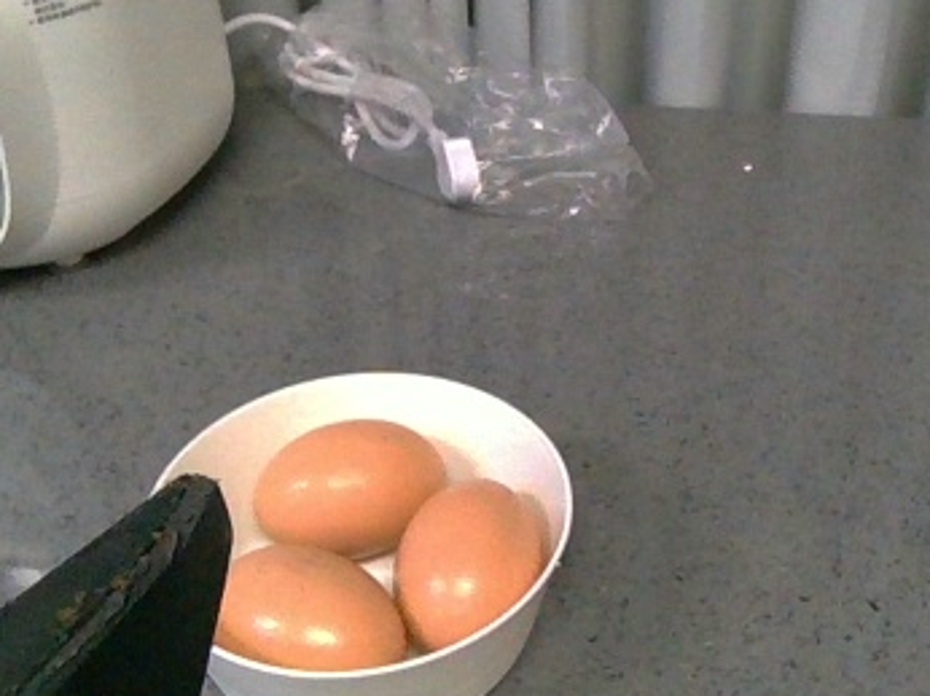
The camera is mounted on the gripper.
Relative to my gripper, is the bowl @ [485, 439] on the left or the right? left
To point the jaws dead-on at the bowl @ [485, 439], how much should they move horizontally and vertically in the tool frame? left 1.2 inches; down 5.8 inches
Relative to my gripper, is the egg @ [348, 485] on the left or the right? left
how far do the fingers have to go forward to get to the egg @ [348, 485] around 6.5 inches
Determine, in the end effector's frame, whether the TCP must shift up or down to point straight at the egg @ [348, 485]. down
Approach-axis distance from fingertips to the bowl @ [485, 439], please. around 7.6 inches
